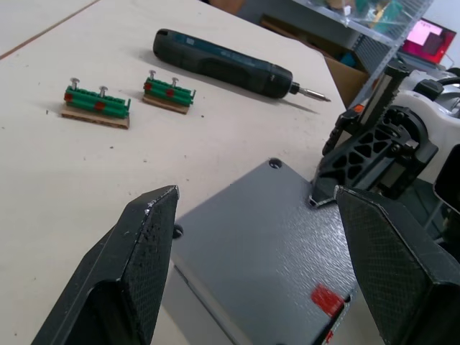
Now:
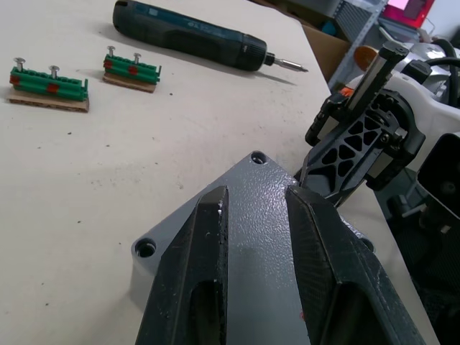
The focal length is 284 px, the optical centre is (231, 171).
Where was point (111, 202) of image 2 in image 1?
hidden
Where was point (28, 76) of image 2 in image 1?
[80, 94]
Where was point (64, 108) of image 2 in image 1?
[107, 124]
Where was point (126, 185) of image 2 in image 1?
hidden
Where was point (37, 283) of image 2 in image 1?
hidden
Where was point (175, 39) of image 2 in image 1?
[208, 66]
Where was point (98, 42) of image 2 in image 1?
[139, 65]
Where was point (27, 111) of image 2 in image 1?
[76, 125]
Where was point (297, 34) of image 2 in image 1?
[321, 66]
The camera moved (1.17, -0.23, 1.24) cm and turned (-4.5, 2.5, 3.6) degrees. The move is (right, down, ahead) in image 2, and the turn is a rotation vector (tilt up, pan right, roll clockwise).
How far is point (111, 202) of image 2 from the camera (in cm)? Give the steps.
Same point in image 1: hidden, so can't triangulate
Estimated depth ≈ 17.5 cm
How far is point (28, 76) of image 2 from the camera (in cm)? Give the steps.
Same point in image 1: (80, 94)
Lens distortion: too large to triangulate
Estimated depth ≈ 19.8 cm
